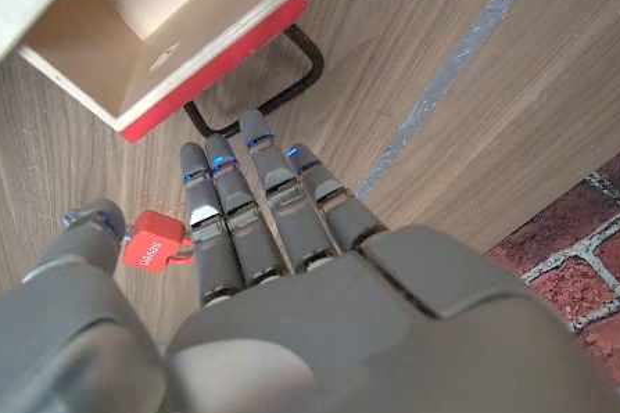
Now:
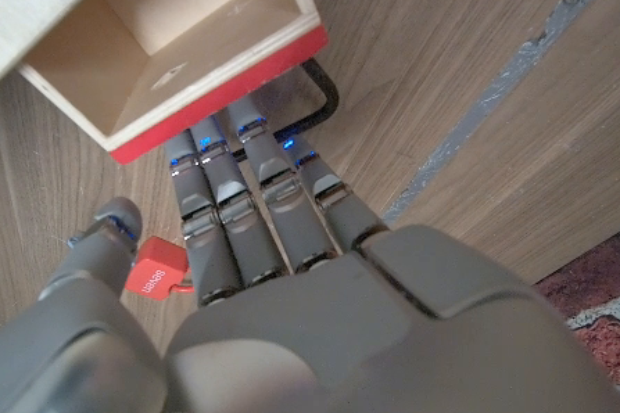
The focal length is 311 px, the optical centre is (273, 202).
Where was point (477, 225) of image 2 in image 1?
[456, 180]
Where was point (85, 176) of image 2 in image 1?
[75, 152]
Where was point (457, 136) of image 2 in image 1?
[433, 93]
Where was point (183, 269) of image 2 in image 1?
[179, 240]
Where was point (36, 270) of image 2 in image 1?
[32, 253]
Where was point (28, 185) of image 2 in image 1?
[18, 164]
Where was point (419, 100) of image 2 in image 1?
[397, 58]
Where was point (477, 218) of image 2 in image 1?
[455, 173]
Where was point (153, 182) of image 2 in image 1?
[144, 154]
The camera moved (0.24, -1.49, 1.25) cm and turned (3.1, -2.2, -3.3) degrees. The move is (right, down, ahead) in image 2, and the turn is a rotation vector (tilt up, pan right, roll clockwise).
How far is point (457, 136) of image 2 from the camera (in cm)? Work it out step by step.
Match in image 1: (433, 93)
Lens distortion: small, but non-square pixels can throw off triangulation
Depth by eye ≈ 26.7 cm
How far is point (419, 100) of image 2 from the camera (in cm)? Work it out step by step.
Match in image 1: (397, 58)
Lens distortion: small, but non-square pixels can throw off triangulation
Depth by eye ≈ 24.5 cm
